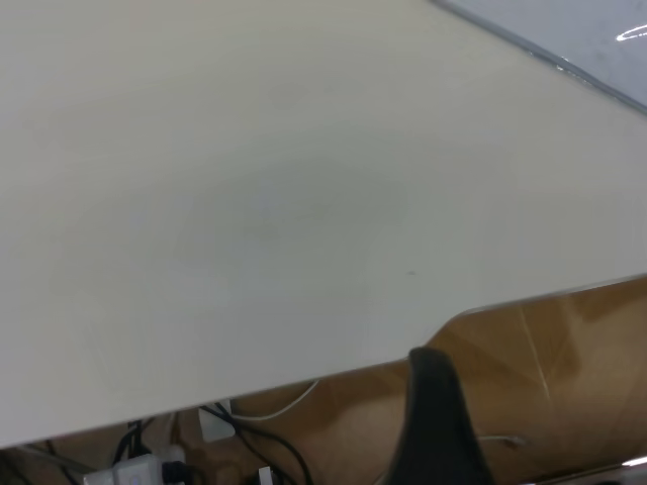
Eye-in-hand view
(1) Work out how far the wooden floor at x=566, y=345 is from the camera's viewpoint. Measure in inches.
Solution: 46.8in
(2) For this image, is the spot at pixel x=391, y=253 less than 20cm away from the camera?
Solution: No
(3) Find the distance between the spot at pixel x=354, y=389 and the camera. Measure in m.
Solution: 1.257m
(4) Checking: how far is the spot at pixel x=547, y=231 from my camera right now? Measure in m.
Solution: 0.450m
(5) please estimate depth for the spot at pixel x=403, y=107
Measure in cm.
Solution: 47.6cm
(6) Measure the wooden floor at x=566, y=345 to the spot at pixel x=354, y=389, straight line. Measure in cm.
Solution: 41.9cm
